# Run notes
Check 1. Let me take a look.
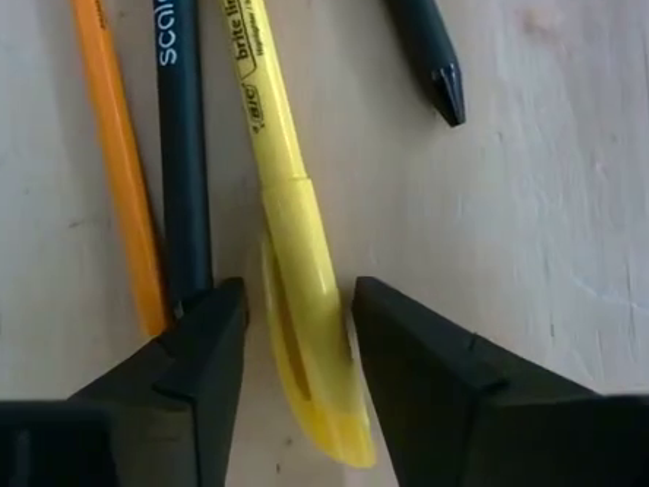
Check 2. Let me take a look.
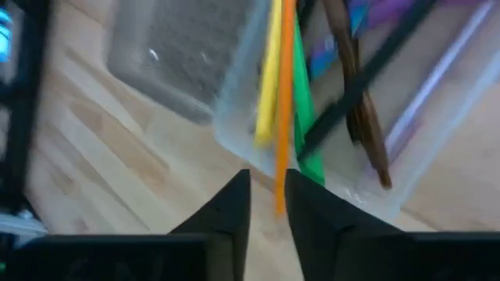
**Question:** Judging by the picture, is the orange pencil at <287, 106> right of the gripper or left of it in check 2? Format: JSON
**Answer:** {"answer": "right"}

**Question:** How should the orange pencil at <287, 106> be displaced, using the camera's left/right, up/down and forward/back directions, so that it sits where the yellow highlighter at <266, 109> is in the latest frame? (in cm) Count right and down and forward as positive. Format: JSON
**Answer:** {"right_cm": -1.2, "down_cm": 0.0, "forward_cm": 1.5}

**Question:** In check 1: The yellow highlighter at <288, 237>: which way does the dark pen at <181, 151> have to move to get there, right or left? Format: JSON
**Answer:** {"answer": "right"}

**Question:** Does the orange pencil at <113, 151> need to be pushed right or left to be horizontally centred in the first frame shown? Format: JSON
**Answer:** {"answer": "right"}

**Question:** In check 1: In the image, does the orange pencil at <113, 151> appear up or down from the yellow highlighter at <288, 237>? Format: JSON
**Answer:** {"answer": "up"}

